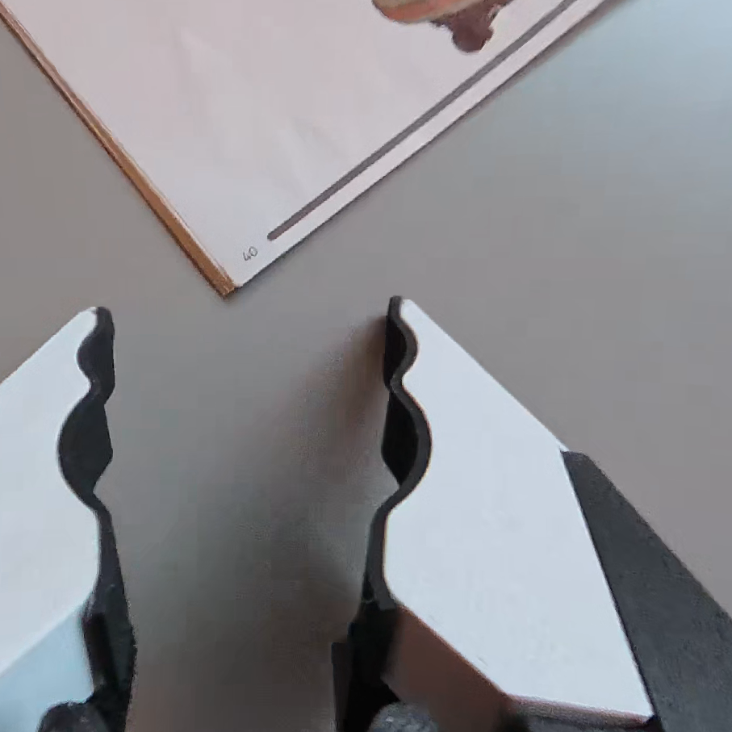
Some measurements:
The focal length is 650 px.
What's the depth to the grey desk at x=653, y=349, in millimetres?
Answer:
159 mm
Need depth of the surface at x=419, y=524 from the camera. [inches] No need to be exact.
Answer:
3 in
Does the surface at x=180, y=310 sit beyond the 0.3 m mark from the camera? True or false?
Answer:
false
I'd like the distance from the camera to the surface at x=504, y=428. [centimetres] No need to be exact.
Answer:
10 cm
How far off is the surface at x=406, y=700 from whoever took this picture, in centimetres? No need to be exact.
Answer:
7 cm
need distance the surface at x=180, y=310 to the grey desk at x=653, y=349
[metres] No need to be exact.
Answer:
0.11 m
